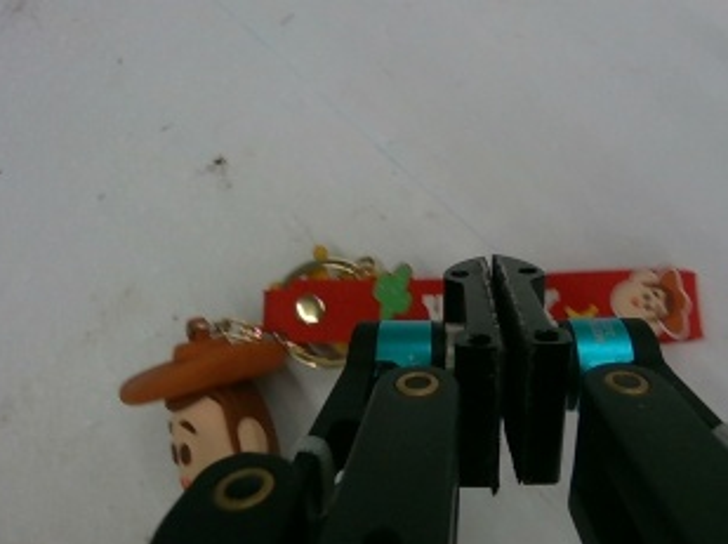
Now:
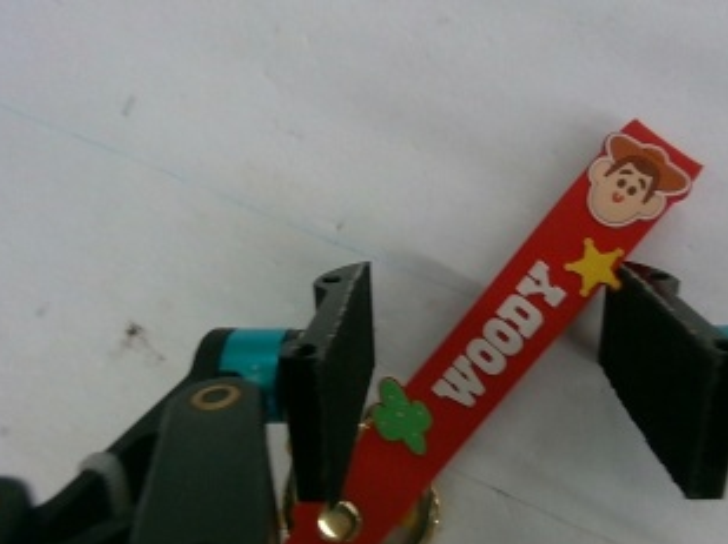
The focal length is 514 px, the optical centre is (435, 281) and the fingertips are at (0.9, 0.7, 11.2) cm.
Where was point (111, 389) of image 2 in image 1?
[185, 195]
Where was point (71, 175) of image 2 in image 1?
[228, 49]
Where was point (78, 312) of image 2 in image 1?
[189, 136]
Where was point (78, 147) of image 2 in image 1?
[242, 33]
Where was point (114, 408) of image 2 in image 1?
[180, 207]
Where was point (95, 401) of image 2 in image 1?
[170, 198]
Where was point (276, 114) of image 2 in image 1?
[382, 56]
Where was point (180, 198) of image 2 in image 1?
[292, 87]
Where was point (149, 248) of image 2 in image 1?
[256, 112]
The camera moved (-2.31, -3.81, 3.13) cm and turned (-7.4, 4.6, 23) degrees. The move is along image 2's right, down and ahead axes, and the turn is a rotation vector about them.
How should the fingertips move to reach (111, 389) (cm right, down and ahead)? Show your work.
Match in image 1: (185, 195)
Lens distortion: small
Without the rotation = (185, 195) rotated by (7.4, -4.6, -23) degrees = (99, 243)
Disparity in y = 243 - 389 = -146 px
Pixels from centre = 243 - 281 = -38 px
Depth = (focal length * move down - pixels from centre * move ahead) / disparity = (514 * (-3.81) - (-38) * 3.13) / (-146) = (-1958.34 - (-118.94)) / (-146) = -1839.4 / (-146) = 12.6 cm
Right of the camera = (x - centre x) * depth / focal length = (111 - 435) * 12.6 / 514 = -7.9 cm
Down from the camera = (y - centre y) * depth / focal length = (389 - 281) * 12.6 / 514 = 2.6 cm
From the fingertips = (right, down, depth) - fingertips = (-7.9, 2.6, 12.6) - (0.9, 0.7, 11.2) = (-8.8, 1.9, 1.4) cm
Between the fingers? no
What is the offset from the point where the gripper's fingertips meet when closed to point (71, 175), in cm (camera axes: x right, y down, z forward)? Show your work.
Match in image 1: (228, 49)
Lens distortion: small
Without the rotation = (228, 49) rotated by (7.4, -4.6, -23) degrees = (68, 75)
Disparity in y = 75 - 175 = -100 px
Pixels from centre = 75 - 281 = -206 px
Depth = (focal length * move down - pixels from centre * move ahead) / disparity = (514 * (-3.81) - (-206) * 3.13) / (-100) = (-1958.34 - (-644.78)) / (-100) = -1313.56 / (-100) = 13.1 cm
Right of the camera = (x - centre x) * depth / focal length = (71 - 435) * 13.1 / 514 = -9.3 cm
Down from the camera = (y - centre y) * depth / focal length = (175 - 281) * 13.1 / 514 = -2.7 cm
From the fingertips = (right, down, depth) - fingertips = (-9.3, -2.7, 13.1) - (0.9, 0.7, 11.2) = (-10.2, -3.4, 1.9) cm
Between the fingers? no
